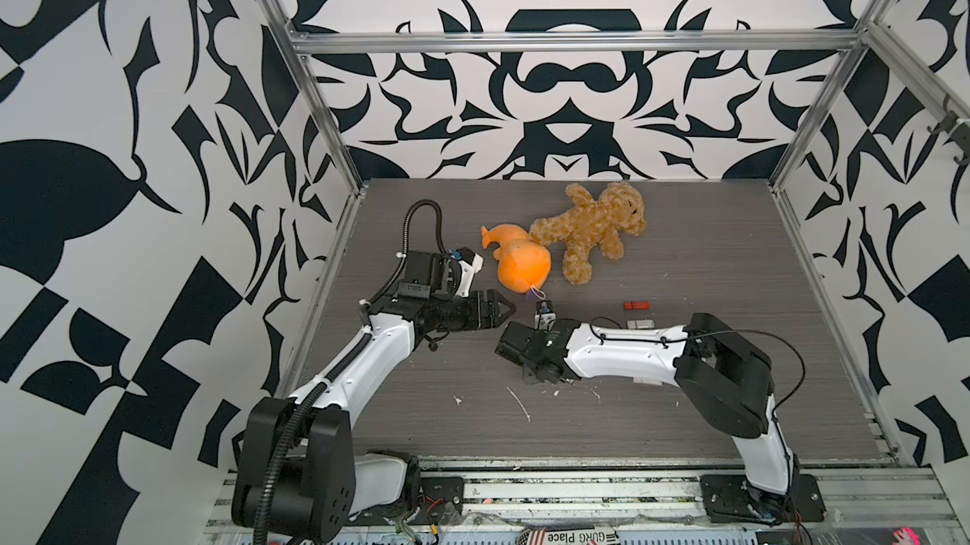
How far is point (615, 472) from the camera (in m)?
0.793
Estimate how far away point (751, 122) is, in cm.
112.7
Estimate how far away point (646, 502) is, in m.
0.762
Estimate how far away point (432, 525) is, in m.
0.710
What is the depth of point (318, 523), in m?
0.406
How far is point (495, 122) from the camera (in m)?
1.119
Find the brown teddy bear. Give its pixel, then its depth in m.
(602, 219), 1.061 m
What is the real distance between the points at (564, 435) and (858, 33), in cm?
100.0
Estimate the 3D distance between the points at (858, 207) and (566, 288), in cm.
65.1
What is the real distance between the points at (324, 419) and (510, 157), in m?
0.878
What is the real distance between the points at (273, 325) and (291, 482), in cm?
58.1
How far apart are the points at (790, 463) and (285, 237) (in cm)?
101.4
